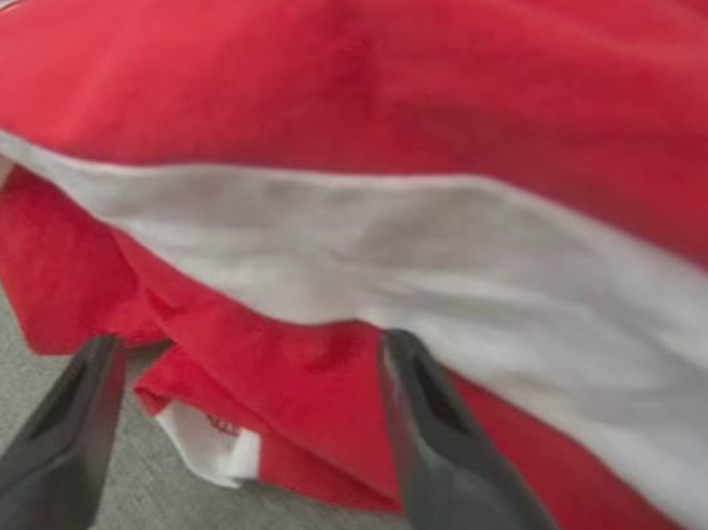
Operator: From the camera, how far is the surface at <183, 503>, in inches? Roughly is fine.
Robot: Roughly 5 in.
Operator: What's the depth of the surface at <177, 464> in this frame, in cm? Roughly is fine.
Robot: Roughly 12 cm.
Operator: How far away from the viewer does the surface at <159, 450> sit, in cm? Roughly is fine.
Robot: Roughly 13 cm.
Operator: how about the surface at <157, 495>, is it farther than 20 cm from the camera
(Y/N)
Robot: N.
